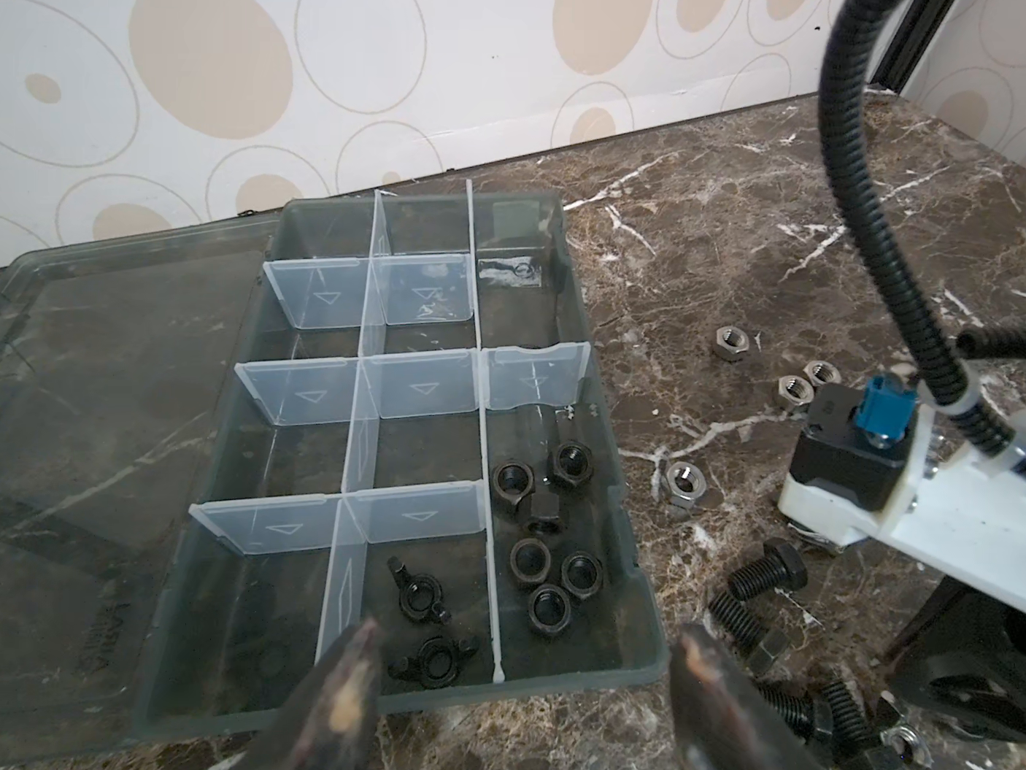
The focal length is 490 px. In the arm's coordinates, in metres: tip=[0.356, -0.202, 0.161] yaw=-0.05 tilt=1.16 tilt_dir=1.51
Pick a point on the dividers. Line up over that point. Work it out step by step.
Dividers: at (419, 391)
Where the gripper would land: (510, 736)
Error right in the image ≈ -0.056 m
Error up in the image ≈ 0.151 m
Image right, in the arm's axes = (cos(yaw), sin(yaw)) = (cos(-0.05), sin(-0.05)) = (0.999, -0.050)
Image up, in the arm's axes = (-sin(yaw), cos(yaw)) = (0.050, 0.999)
Move = error right × image right + error up × image up = -0.056 × (0.999, -0.050) + 0.151 × (0.050, 0.999) = (-0.048, 0.154) m
Target = tip + move = (0.356, -0.202) + (-0.048, 0.154) = (0.308, -0.048) m
Distance to move = √((-0.048)² + 0.154²) = 0.161 m
Lined up before moving (within 0.02 m)? 0.161 ≥ 0.02, so no
